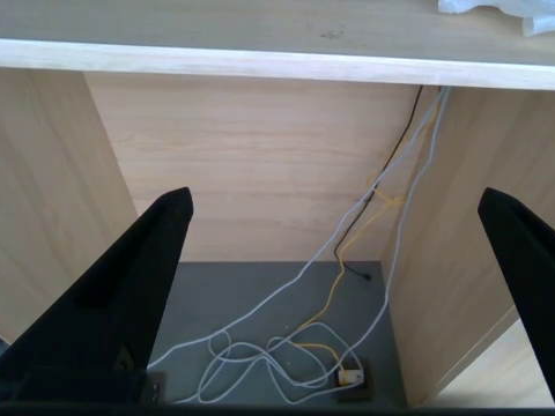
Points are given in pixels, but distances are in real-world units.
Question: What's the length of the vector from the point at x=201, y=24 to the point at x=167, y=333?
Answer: 102.2 cm

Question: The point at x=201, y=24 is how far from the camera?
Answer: 26.6 cm

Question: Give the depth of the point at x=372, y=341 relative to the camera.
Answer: 108.9 cm

